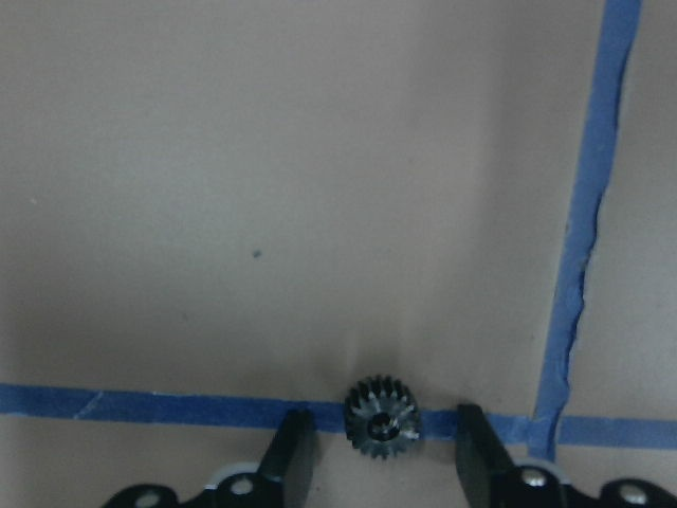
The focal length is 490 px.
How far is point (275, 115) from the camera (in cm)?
13.4
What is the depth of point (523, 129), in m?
0.14
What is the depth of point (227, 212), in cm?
13.9
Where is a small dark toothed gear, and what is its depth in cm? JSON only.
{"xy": [382, 415], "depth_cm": 14.5}
